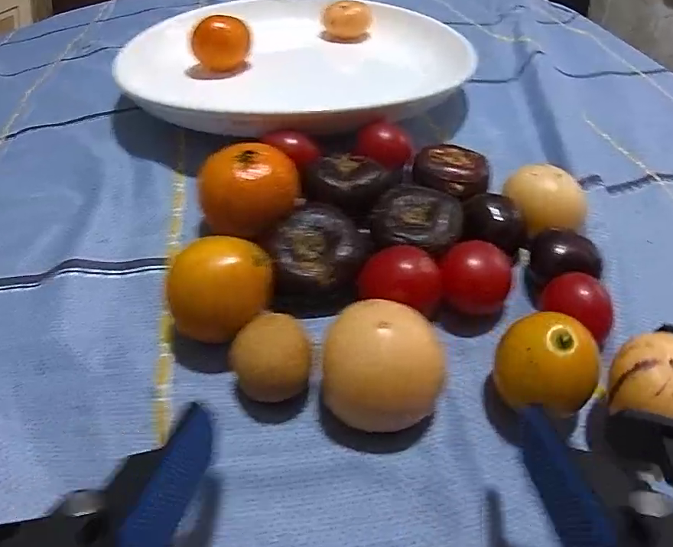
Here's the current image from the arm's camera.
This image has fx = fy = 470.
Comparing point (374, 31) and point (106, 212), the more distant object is point (374, 31).
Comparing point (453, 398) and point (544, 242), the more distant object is point (544, 242).
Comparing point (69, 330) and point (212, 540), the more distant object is point (69, 330).
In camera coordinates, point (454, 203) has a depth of 19.7 cm.
